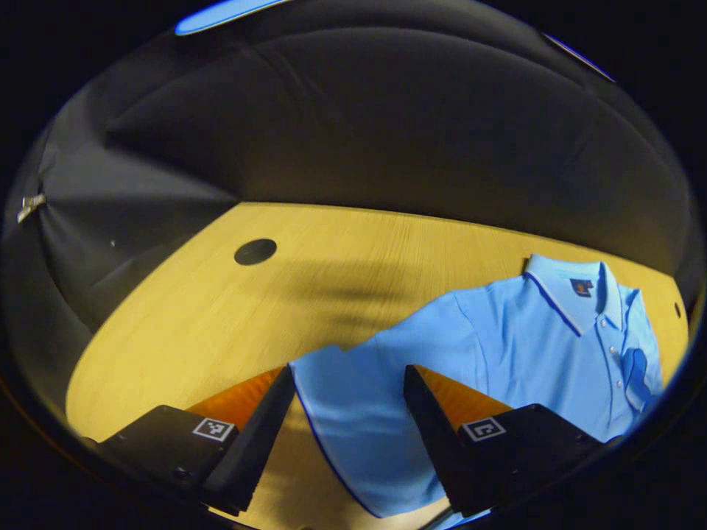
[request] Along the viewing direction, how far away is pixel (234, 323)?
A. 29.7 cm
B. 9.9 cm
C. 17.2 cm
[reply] C
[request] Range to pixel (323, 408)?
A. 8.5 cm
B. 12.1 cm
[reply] B
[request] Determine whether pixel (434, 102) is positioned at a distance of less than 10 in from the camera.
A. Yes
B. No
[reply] A
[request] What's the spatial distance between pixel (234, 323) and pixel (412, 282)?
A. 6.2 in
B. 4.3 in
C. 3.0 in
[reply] A
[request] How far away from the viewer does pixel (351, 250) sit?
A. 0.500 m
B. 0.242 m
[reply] B
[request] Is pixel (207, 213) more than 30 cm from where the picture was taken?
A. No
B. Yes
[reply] B
